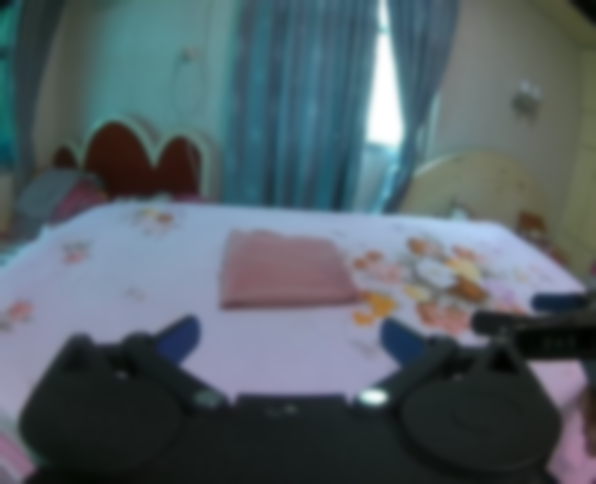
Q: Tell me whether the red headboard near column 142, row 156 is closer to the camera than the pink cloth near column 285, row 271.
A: Nope.
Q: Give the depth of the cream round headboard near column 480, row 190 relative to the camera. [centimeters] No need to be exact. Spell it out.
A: One hundred sixty-four centimetres.
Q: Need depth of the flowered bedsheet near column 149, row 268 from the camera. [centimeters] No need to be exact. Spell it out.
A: Forty-three centimetres.
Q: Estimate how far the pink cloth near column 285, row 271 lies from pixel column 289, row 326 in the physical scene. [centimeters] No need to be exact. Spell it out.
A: Fourteen centimetres.
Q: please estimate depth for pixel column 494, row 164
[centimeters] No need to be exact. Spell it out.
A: One hundred fifty-six centimetres.
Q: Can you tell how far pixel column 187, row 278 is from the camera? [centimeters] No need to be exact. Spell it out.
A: Forty-two centimetres.
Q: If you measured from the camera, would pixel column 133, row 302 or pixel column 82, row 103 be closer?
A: Pixel column 133, row 302.
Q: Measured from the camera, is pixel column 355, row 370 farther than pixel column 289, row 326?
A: Nope.
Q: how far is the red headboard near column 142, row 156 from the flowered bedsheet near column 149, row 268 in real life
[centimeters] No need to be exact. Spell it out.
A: One hundred forty-four centimetres.
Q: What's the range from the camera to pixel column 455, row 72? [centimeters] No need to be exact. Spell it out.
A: One hundred thirty-three centimetres.
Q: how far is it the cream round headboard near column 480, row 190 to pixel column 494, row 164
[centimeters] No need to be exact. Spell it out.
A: Twenty-five centimetres.
